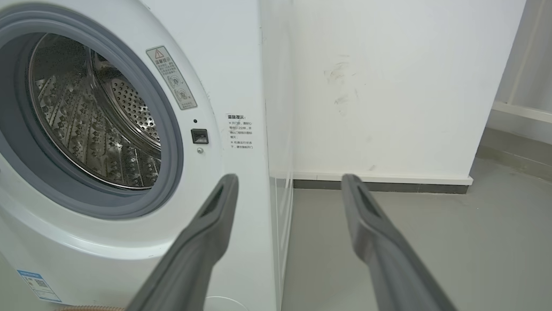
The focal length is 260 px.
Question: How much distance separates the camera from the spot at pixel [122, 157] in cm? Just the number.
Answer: 76

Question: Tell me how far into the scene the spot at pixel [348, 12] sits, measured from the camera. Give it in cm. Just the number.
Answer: 80

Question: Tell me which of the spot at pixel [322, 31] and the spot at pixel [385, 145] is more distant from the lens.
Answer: spot at pixel [385, 145]

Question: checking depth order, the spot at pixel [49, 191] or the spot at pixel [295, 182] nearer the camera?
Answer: spot at pixel [49, 191]

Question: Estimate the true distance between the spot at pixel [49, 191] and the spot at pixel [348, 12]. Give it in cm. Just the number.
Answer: 86

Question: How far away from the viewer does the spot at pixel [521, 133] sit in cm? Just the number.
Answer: 132

